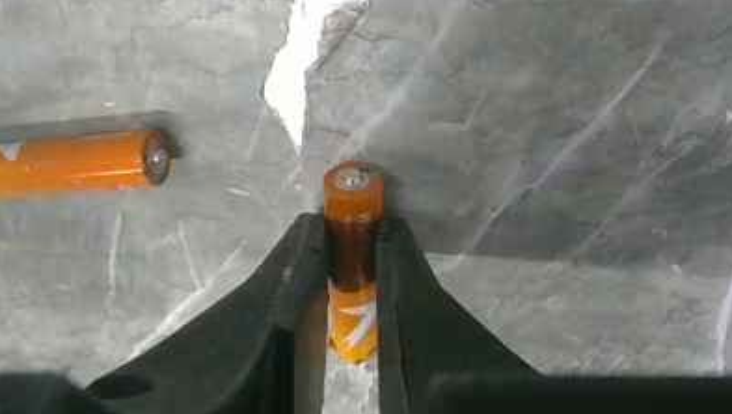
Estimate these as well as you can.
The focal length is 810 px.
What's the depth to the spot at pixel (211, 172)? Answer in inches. 6.0 in
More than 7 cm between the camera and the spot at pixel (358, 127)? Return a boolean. True
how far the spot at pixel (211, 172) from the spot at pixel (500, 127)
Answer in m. 0.054 m
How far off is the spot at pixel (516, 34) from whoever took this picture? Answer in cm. 12.3 cm
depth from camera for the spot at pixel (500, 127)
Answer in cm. 13.4 cm
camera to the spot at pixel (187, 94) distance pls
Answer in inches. 5.5 in
